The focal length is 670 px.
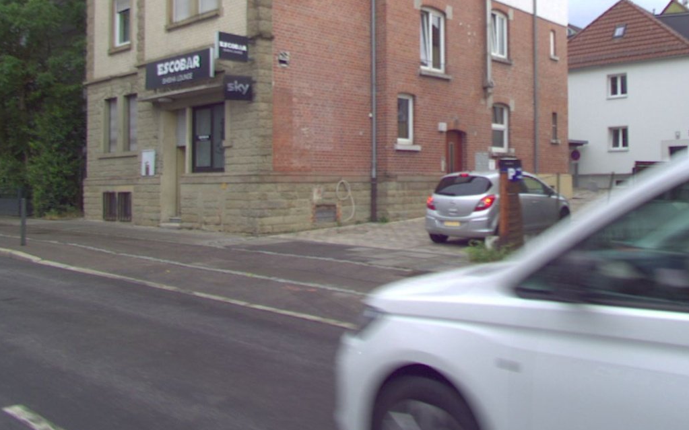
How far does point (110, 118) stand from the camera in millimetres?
22335

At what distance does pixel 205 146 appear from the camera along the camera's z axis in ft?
59.8

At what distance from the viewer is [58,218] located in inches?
958

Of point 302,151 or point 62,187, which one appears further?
point 62,187

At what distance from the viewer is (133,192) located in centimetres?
1981

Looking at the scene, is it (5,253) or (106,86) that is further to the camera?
(106,86)

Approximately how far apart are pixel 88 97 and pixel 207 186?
8.39 meters

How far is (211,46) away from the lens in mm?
16874

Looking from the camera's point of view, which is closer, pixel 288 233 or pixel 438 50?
pixel 288 233

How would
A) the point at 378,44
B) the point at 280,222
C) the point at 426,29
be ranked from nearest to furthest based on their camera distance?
the point at 280,222, the point at 378,44, the point at 426,29

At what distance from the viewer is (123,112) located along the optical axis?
21.4 m

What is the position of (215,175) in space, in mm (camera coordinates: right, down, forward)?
(-3175, -959, 16885)

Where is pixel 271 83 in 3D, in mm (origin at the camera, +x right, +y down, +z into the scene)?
(-1713, -3046, 15918)

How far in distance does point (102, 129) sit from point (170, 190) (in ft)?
16.4

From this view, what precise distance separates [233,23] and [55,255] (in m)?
6.77

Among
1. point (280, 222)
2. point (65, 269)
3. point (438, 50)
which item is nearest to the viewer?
point (65, 269)

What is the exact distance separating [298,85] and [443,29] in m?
5.87

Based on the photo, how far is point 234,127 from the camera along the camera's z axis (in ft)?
53.6

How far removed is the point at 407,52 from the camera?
18560 mm

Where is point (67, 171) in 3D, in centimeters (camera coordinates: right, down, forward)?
(-978, -156, 2467)

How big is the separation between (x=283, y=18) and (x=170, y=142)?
16.8ft

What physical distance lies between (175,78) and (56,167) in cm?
920

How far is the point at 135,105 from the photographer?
2116cm
